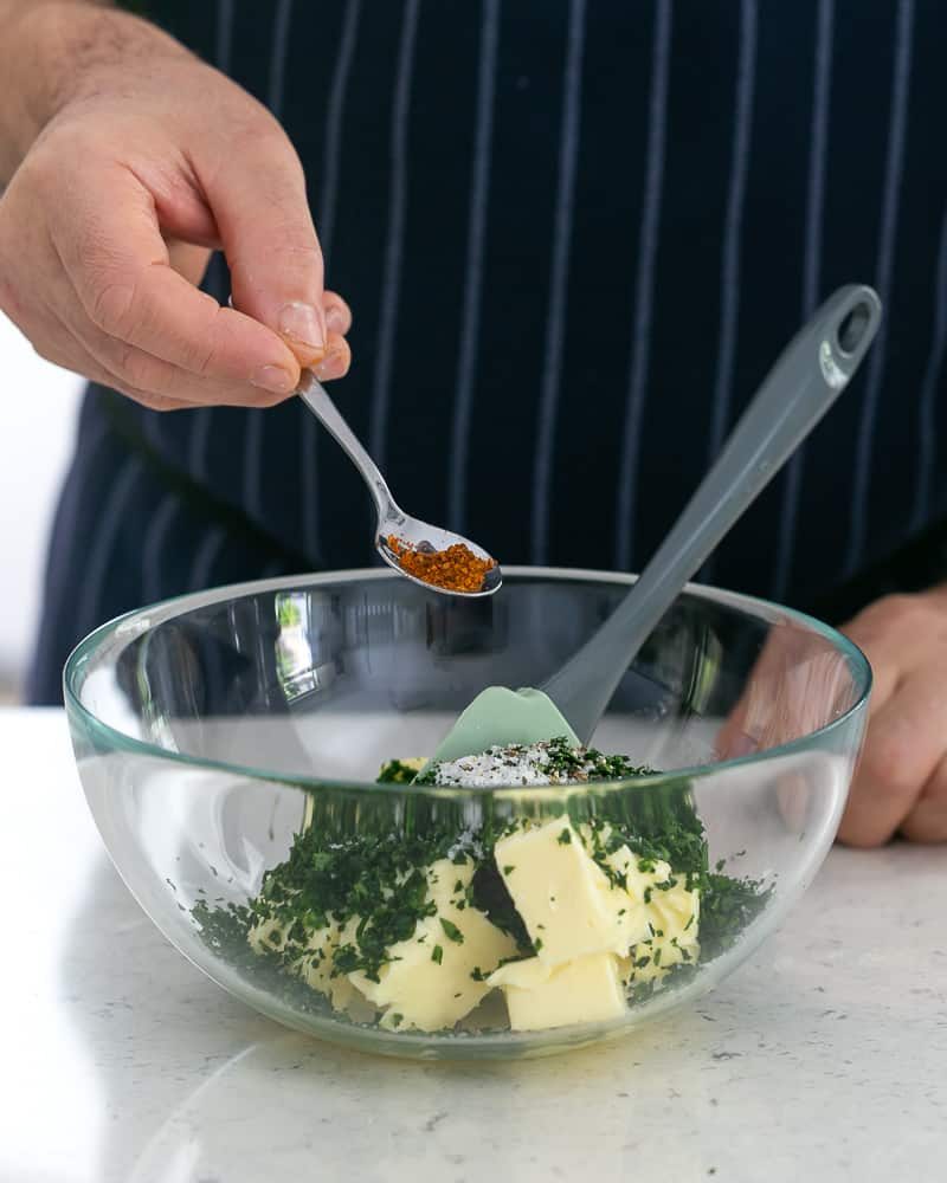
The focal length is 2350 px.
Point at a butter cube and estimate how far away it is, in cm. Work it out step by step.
Location: (438, 958)
Opposite edges: (400, 1029), (472, 864)
Size in the image = √((472 - 400)² + (1029 - 864)²) = 180 px
True size ≈ 4.1 cm
Depth = focal length · true size / size in the image = 2350 · 4.1 / 180 = 53.5 cm
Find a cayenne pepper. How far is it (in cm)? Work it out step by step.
Location: (443, 564)
Opposite edges: (392, 553), (485, 576)
Size in the image = √((485 - 392)² + (576 - 553)²) = 96 px
True size ≈ 2.7 cm
Depth = focal length · true size / size in the image = 2350 · 2.7 / 96 = 66.1 cm
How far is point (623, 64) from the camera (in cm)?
82.0
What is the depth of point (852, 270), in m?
0.842
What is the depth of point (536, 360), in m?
0.851
